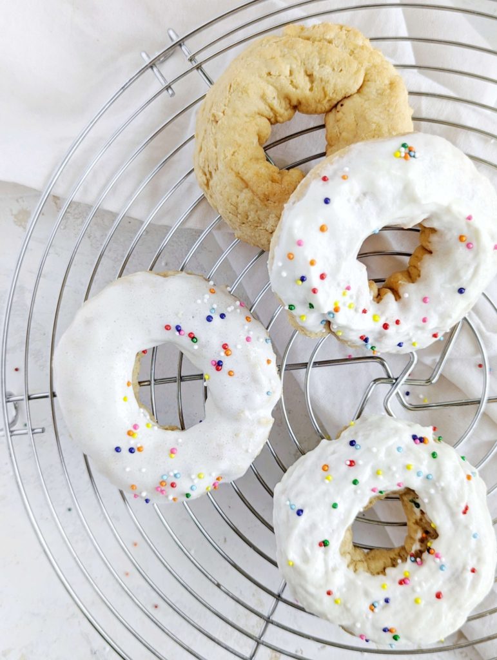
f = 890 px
Okay, and how long is the golden brown dough (cm)? Number only.
8.2
Across, is the baked donut at <398, 573> bigger than 10 cm? (Y/N)
N
